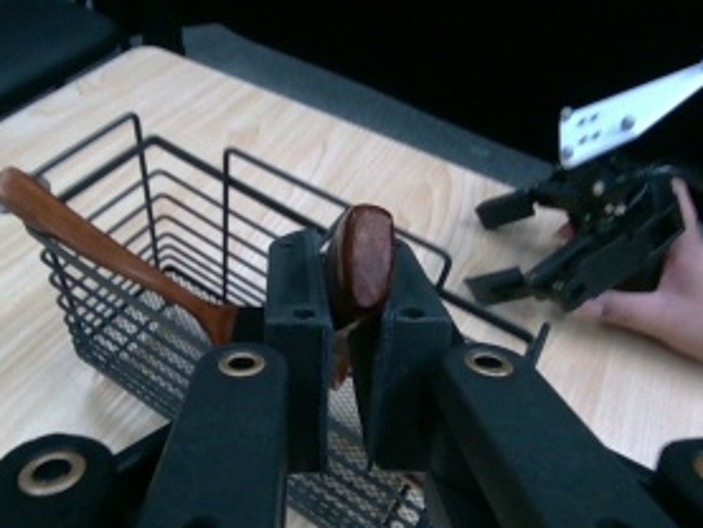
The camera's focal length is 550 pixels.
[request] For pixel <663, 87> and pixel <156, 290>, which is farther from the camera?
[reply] Pixel <663, 87> lies farther out.
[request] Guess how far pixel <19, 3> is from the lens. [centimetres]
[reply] About 94.0 centimeters from the camera.
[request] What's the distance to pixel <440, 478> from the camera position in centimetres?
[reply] The depth is 7.9 centimeters.
